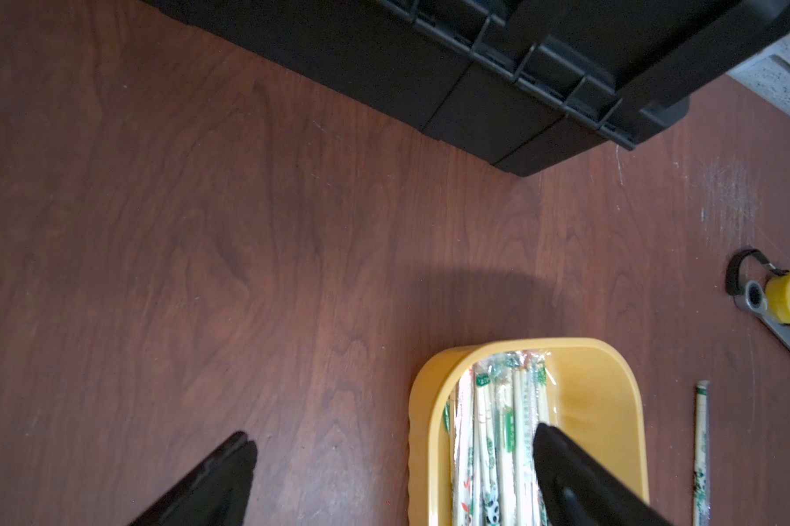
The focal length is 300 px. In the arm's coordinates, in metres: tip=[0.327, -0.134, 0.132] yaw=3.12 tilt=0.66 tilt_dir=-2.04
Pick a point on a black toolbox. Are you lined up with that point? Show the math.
Black toolbox: pixel (525, 81)
Spot straight below the gripper: (344, 364)
Gap right in the picture ≈ 0.074 m
Gap up in the picture ≈ 0.144 m
Picture right, in the arm's axes = (cos(yaw), sin(yaw)) = (cos(3.12), sin(3.12)) = (-1.000, 0.022)
Picture up, in the arm's axes = (-sin(yaw), cos(yaw)) = (-0.022, -1.000)
Move = gap right × picture right + gap up × picture up = 0.074 × (-1.000, 0.022) + 0.144 × (-0.022, -1.000) = (-0.077, -0.142) m
New position = tip + move = (0.327, -0.134) + (-0.077, -0.142) = (0.250, -0.276) m
Distance to move = √((-0.077)² + (-0.142)²) = 0.162 m
Lined up (within 0.02 m)? 0.162 ≥ 0.02, so no
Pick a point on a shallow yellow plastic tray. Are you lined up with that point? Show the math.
Shallow yellow plastic tray: pixel (593, 388)
Spot straight below the gripper: (344, 364)
Gap right in the picture ≈ 0.184 m
Gap up in the picture ≈ -0.022 m
Picture right, in the arm's axes = (cos(yaw), sin(yaw)) = (cos(3.12), sin(3.12)) = (-1.000, 0.022)
Picture up, in the arm's axes = (-sin(yaw), cos(yaw)) = (-0.022, -1.000)
Move = gap right × picture right + gap up × picture up = 0.184 × (-1.000, 0.022) + (-0.022) × (-0.022, -1.000) = (-0.184, 0.026) m
New position = tip + move = (0.327, -0.134) + (-0.184, 0.026) = (0.143, -0.108) m
Distance to move = √((-0.184)² + 0.026²) = 0.186 m
Lined up (within 0.02 m)? 0.186 ≥ 0.02, so no
